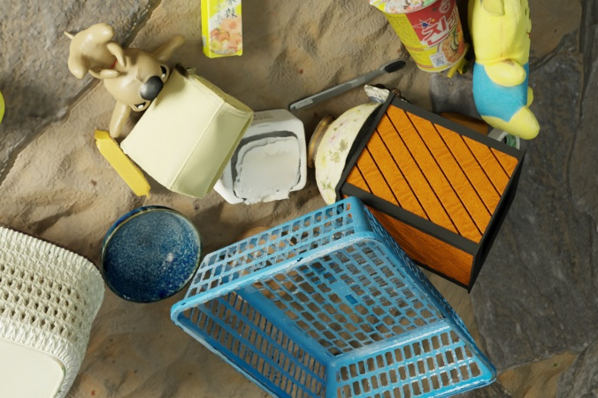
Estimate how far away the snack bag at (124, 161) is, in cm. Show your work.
Edge pixels: (95, 130), (148, 195)
Physical size across the view ≈ 9.4 cm
Size in pixels = √((148 - 95)² + (195 - 130)²) = 84 px
Focal length ≈ 810 px
Depth = focal length × physical size / size in pixels = 810 × 9.4 / 84 = 90.6 cm
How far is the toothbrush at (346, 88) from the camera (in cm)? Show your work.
Edge pixels: (289, 110), (406, 61)
Physical size across the view ≈ 16.1 cm
Size in pixels = √((406 - 289)² + (110 - 61)²) = 127 px
Depth = focal length × physical size / size in pixels = 810 × 16.1 / 127 = 102.7 cm
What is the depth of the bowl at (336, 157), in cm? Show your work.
Edge pixels: (373, 102), (327, 204)
Physical size across the view ≈ 13.8 cm
Size in pixels = √((373 - 327)² + (204 - 102)²) = 112 px
Depth = focal length × physical size / size in pixels = 810 × 13.8 / 112 = 99.8 cm
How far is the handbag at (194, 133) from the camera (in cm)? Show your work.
Edge pixels: (217, 87), (156, 181)
Physical size across the view ≈ 12.4 cm
Size in pixels = √((217 - 156)² + (181 - 87)²) = 112 px
Depth = focal length × physical size / size in pixels = 810 × 12.4 / 112 = 89.7 cm
